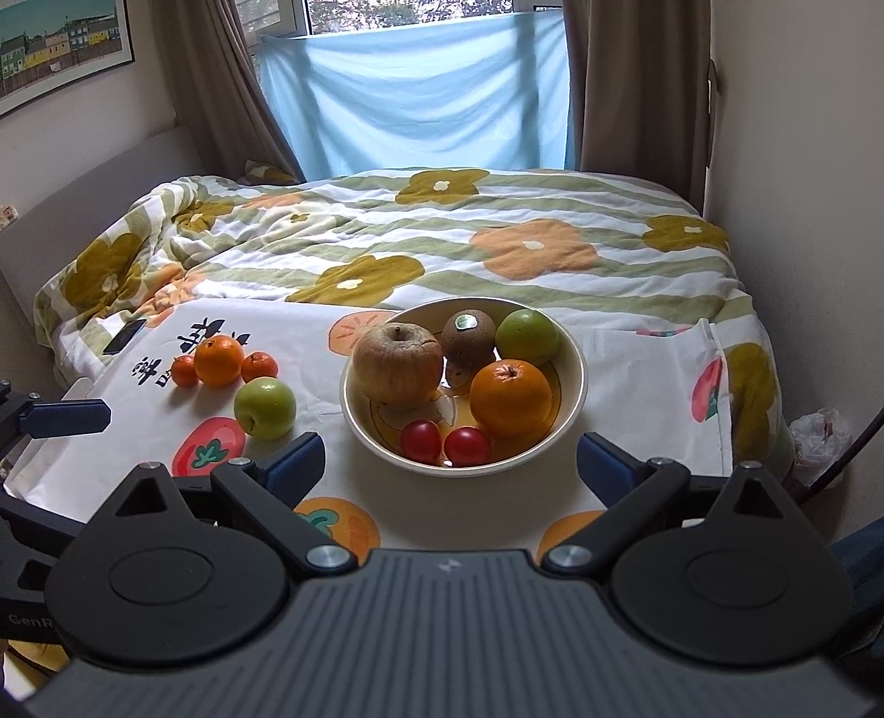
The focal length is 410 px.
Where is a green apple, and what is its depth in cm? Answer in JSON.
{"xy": [262, 402], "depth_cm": 31.3}
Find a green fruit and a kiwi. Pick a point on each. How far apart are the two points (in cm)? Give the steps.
Green fruit: at (526, 335), depth ≈ 33.5 cm
Kiwi: at (468, 335), depth ≈ 35.2 cm
Difference in the image plane ≈ 4.7 cm
Depth difference = 35.2 − 33.5 = 1.7 cm
Total distance = √(difference in the image plane² + depth difference²) = √(4.7² + 1.7²) = 5.0 cm
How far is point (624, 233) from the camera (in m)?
0.919
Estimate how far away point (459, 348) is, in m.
0.352
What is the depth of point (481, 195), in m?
1.134
